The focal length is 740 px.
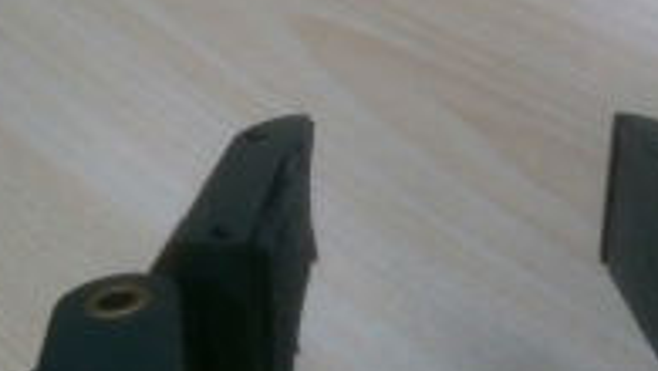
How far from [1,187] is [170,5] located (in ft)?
0.202

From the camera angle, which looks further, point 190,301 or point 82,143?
point 82,143

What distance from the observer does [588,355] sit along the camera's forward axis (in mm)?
134

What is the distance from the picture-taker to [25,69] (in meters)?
0.187

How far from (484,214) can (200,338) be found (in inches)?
3.52

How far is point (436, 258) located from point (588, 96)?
0.176ft

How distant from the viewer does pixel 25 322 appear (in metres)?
0.152

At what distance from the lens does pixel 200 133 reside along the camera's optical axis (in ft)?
0.561

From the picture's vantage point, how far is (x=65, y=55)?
188 millimetres

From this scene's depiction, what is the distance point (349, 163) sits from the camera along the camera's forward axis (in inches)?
6.37

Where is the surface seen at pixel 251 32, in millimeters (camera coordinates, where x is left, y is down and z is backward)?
(19, -39, -185)

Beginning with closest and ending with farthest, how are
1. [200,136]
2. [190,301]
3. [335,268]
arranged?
1. [190,301]
2. [335,268]
3. [200,136]

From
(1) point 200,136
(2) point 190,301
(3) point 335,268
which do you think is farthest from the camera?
(1) point 200,136

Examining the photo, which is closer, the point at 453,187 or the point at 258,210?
the point at 258,210

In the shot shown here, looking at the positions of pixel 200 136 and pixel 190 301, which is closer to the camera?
pixel 190 301

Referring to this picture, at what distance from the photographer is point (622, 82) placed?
0.539ft

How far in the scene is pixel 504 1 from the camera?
0.181 m

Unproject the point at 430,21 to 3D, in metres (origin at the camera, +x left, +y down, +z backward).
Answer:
(-0.026, -0.041, -0.180)

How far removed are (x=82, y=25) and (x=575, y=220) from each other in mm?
132

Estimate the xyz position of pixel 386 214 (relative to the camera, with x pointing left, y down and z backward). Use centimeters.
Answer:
(-1.2, 0.6, -15.4)

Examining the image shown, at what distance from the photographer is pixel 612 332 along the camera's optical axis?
136mm

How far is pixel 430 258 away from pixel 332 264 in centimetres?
2.0
